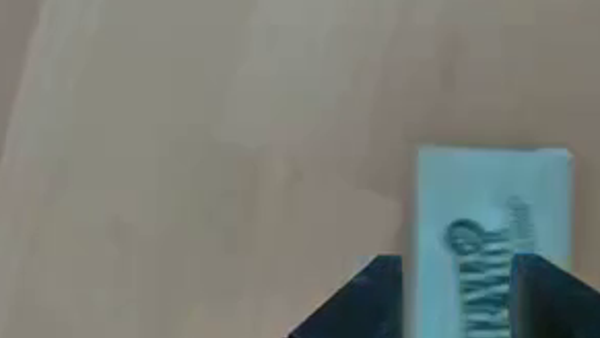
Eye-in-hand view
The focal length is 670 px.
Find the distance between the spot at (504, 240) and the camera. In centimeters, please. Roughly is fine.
The depth is 14cm.
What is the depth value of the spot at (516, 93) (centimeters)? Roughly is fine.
Roughly 14cm from the viewpoint.
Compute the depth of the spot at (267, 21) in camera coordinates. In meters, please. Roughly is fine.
Depth: 0.15m.
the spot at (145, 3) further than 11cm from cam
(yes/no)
Yes
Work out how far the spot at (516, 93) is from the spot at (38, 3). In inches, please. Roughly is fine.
Approximately 4in.
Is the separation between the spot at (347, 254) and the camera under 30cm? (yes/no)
Yes
